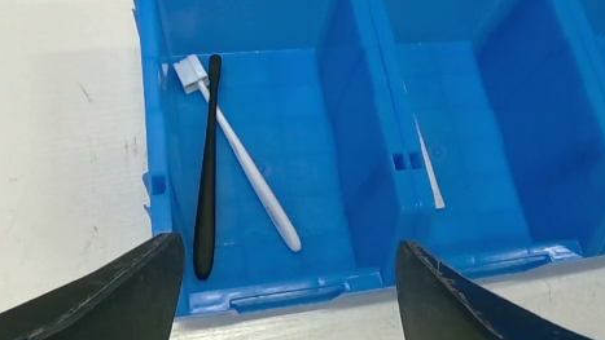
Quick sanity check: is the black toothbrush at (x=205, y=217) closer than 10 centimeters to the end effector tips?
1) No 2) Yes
1) No
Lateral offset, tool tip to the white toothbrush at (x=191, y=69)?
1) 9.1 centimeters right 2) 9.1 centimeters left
2) 9.1 centimeters left
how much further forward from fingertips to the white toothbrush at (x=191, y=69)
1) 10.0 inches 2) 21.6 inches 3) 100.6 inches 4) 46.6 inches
1) 10.0 inches
